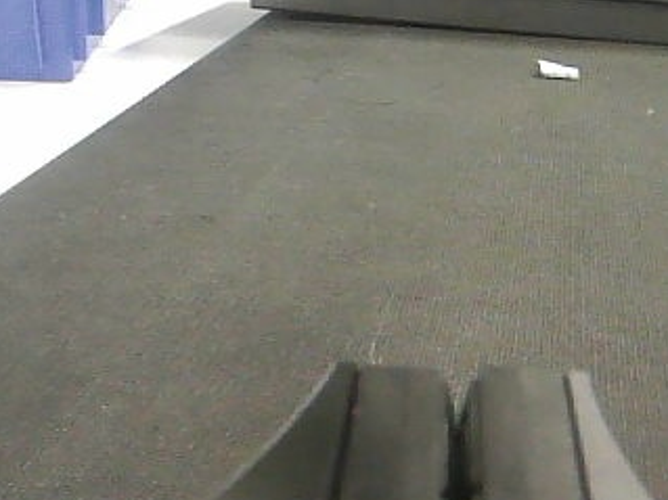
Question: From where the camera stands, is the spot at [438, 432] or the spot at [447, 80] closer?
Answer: spot at [438, 432]

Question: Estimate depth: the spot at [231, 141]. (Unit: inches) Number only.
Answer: 26.8

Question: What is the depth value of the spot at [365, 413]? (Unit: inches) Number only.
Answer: 4.1

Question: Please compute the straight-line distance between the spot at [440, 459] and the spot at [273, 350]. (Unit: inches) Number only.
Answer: 13.1

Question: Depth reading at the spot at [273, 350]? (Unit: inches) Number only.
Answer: 16.8

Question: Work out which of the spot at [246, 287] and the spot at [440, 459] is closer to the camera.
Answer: spot at [440, 459]

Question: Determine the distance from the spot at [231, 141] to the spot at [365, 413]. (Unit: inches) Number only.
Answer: 23.1

